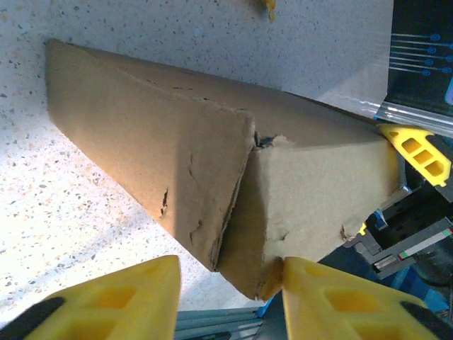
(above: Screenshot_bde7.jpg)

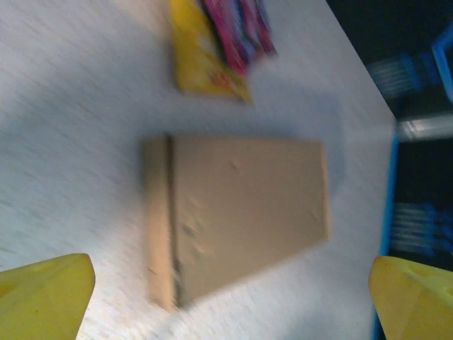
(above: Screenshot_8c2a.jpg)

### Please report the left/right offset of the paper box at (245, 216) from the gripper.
1.6 cm right

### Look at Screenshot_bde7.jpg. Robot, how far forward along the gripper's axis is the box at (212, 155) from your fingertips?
roughly 1.2 cm

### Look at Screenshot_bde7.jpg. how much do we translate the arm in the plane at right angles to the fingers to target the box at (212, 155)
0.6 cm left / 3.7 cm up

